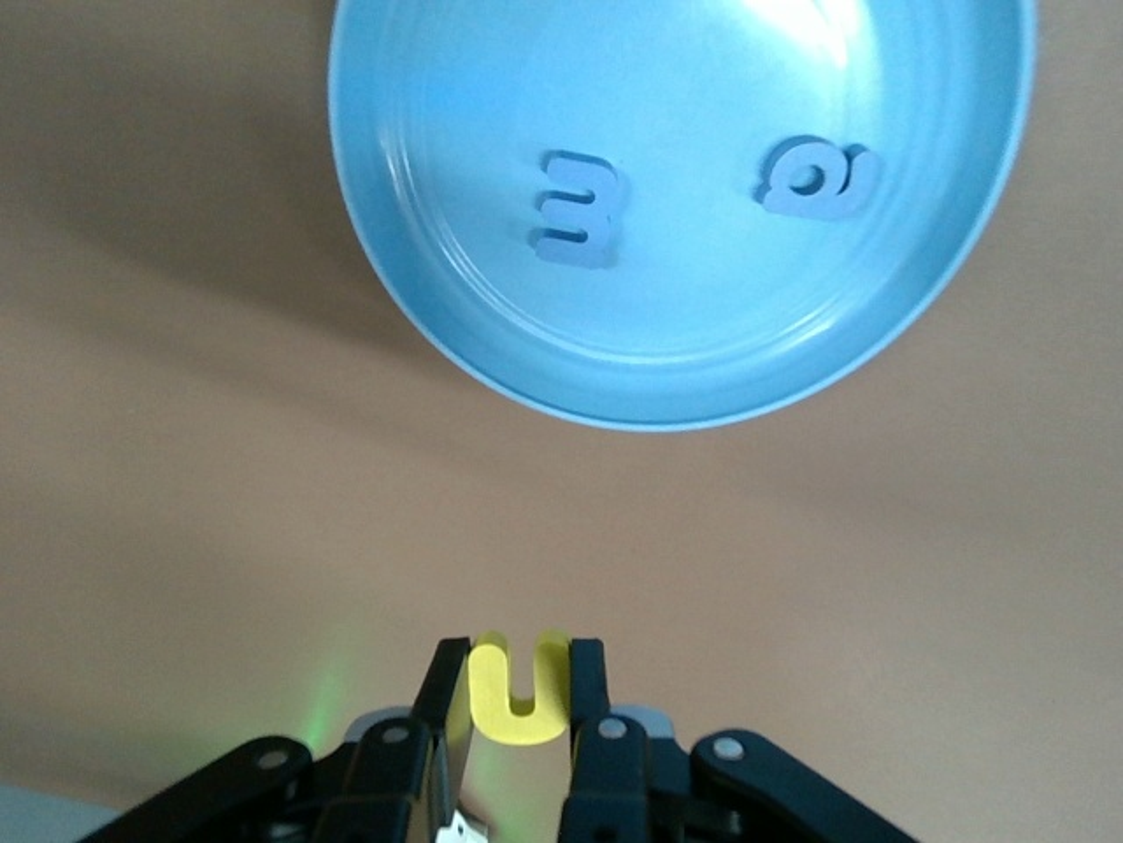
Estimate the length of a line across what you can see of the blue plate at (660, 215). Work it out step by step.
True size ≈ 19.5 cm
Edges: (351, 215), (988, 215)
Size in pixels = 988 − 351 = 637 px
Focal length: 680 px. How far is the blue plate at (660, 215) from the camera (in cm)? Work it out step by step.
Distance from the camera = focal length × true size / size in pixels = 680 × 19.5 / 637 = 20.8 cm
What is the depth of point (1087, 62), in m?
0.196
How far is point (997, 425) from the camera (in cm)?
27.6
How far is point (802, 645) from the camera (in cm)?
37.7
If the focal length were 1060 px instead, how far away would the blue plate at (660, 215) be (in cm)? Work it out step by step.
Distance from the camera = focal length × true size / size in pixels = 1060 × 19.5 / 637 = 32.4 cm
